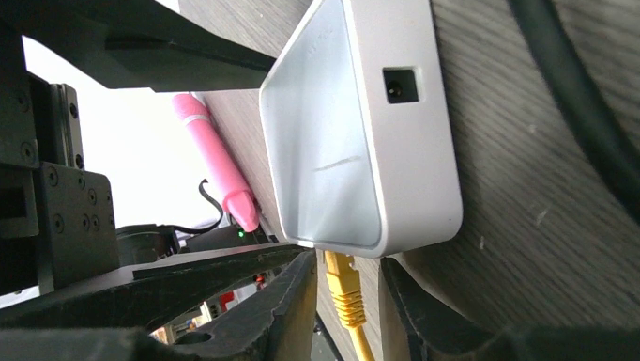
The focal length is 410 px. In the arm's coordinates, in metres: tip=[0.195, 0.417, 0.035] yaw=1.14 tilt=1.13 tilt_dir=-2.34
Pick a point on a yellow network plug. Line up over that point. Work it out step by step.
Yellow network plug: at (342, 275)
Spot straight below the gripper: (343, 262)
Error right in the image ≈ 0.001 m
Error up in the image ≈ -0.005 m
Image right, in the arm's axes = (cos(yaw), sin(yaw)) = (cos(1.14), sin(1.14)) = (0.418, 0.909)
Image up, in the arm's axes = (-sin(yaw), cos(yaw)) = (-0.909, 0.418)
Move = error right * image right + error up * image up = 0.001 * (0.418, 0.909) + (-0.005) * (-0.909, 0.418) = (0.005, -0.001) m
Target = tip + move = (0.195, 0.417) + (0.005, -0.001) = (0.200, 0.416) m
Distance to move = sqrt(0.005^2 + (-0.001)^2) = 0.005 m
Lined up already (within 0.02 m)? 0.005 < 0.02, so yes
